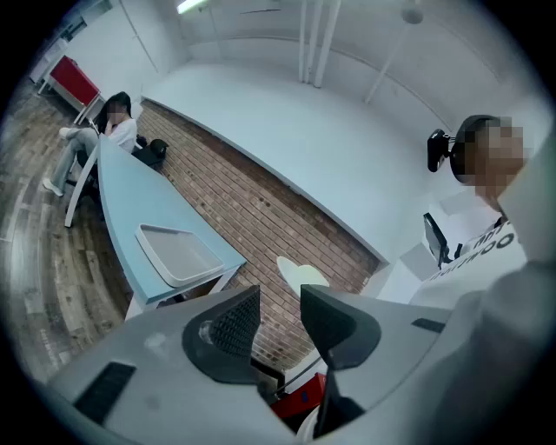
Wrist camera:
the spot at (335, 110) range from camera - 1.110 meters
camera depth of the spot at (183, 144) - 1.191 meters
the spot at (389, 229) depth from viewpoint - 0.897 meters
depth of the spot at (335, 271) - 0.975 meters
